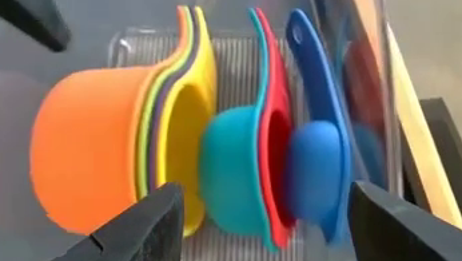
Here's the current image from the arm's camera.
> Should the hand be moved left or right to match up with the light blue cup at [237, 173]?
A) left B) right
A
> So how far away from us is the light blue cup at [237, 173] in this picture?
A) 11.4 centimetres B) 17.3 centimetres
B
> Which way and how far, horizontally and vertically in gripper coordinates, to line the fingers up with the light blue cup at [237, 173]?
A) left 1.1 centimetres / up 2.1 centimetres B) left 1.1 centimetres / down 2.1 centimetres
B
